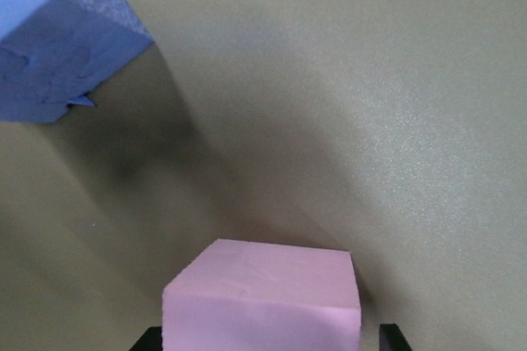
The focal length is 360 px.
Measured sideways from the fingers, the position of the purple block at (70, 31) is 0.064 m to the left.
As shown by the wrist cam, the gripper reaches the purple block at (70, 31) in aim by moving up.
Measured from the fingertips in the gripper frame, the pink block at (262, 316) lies 0.001 m to the left, 0.032 m up and 0.053 m back.
